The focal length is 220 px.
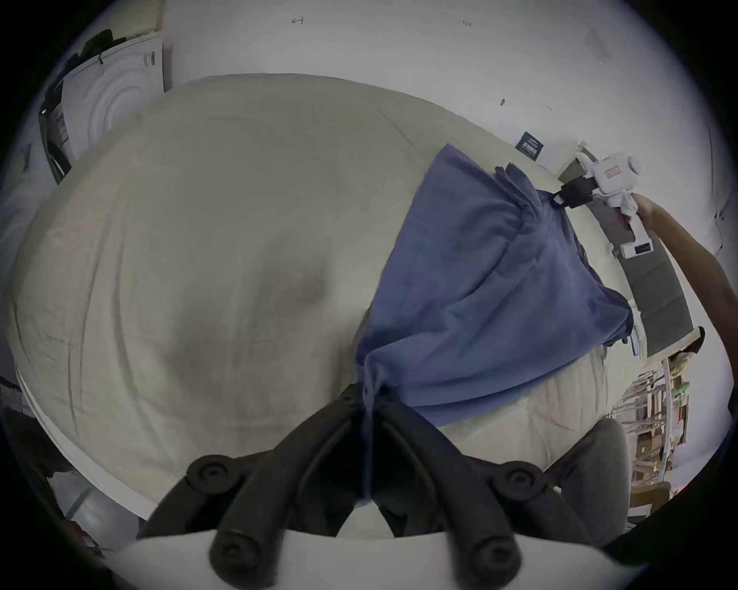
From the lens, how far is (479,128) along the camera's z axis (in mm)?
686

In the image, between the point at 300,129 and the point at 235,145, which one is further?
the point at 300,129

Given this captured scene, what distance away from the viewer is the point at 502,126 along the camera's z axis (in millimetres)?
770

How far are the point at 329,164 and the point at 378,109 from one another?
1.053ft

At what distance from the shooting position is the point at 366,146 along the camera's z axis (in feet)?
0.83

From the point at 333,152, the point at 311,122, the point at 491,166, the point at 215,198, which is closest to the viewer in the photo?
the point at 215,198

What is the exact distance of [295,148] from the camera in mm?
214

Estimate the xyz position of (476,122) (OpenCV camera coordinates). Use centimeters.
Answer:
(53.9, -87.4, 77.8)

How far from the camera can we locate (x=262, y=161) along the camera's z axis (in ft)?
0.62

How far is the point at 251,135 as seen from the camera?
21.1 cm

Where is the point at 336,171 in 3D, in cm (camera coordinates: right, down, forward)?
(-3.6, -13.4, 20.9)

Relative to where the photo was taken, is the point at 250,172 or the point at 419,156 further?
the point at 419,156

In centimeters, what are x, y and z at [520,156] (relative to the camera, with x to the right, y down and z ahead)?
(66.1, -61.2, 67.5)

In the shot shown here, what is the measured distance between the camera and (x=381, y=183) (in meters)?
0.22

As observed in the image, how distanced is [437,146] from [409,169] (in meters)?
0.15

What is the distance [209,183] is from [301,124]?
17.8cm

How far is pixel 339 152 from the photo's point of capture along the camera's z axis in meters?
0.23

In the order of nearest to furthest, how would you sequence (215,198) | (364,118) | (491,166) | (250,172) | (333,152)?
1. (215,198)
2. (250,172)
3. (333,152)
4. (364,118)
5. (491,166)

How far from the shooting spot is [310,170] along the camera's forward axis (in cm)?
20.0

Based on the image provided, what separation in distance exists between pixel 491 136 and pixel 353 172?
0.90m

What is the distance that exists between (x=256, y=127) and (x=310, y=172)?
6.05 inches

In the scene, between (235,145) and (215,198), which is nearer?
(215,198)

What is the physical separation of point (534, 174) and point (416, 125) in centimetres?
55.1
